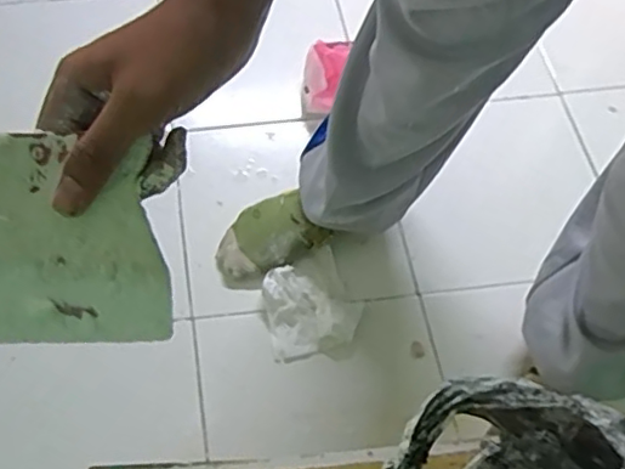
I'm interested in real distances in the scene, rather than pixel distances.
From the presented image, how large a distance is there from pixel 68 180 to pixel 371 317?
65.2 cm

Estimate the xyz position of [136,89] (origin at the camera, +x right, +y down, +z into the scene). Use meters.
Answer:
(-0.080, -0.066, 0.306)

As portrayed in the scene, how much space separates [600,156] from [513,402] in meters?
0.880

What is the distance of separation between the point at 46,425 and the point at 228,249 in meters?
0.322

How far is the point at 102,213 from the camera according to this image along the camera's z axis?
0.325m

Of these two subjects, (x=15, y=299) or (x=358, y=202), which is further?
(x=358, y=202)

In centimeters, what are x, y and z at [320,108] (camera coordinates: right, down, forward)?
(1.1, -19.0, 105.8)

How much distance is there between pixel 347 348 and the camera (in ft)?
2.963

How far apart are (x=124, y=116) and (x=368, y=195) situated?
1.900 feet

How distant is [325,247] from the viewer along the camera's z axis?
0.950 m

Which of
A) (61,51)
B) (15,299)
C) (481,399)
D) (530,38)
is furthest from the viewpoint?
(61,51)

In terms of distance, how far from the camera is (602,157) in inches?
45.33

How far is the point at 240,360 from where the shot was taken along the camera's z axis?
869 mm

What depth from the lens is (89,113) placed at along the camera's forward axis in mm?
326

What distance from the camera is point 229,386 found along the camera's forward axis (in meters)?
0.854

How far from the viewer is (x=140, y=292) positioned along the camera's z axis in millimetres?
334

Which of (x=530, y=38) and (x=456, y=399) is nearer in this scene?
(x=456, y=399)

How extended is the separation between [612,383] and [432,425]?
20.67 inches

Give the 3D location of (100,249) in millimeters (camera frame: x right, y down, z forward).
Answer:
(-104, 7, 328)

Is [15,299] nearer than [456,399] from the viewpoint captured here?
Yes

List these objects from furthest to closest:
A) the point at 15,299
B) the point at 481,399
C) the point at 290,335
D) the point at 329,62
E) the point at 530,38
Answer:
the point at 329,62
the point at 290,335
the point at 530,38
the point at 481,399
the point at 15,299

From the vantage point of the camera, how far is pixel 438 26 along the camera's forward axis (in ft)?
2.166

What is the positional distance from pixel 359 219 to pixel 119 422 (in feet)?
1.293
